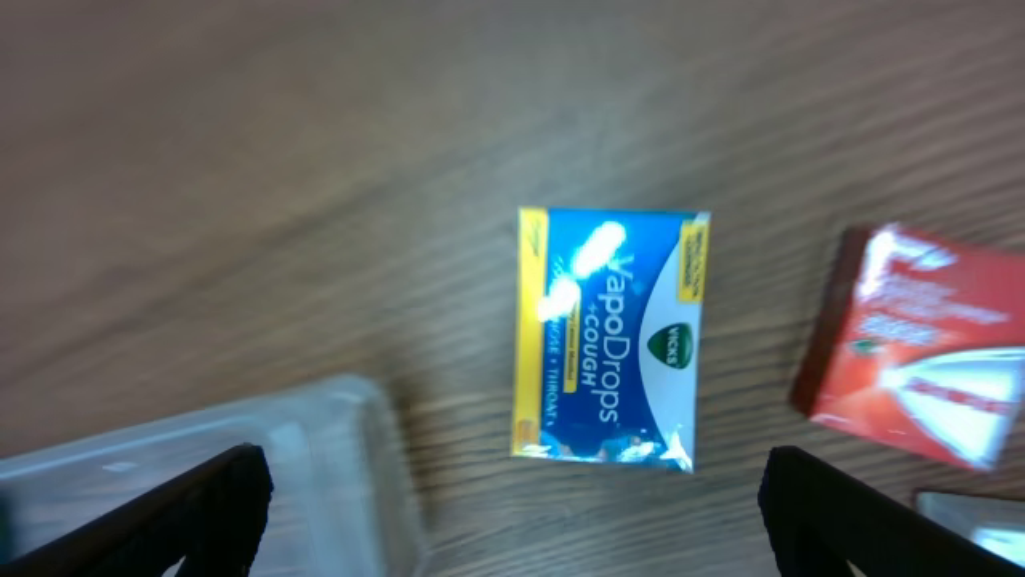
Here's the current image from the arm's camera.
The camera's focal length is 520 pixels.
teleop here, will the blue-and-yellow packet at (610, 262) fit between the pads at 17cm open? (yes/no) yes
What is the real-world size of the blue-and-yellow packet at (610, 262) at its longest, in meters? 0.109m
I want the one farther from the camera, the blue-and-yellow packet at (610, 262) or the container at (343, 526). the container
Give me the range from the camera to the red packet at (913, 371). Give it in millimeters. 208mm
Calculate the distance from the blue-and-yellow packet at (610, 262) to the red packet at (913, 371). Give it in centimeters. 12.9cm
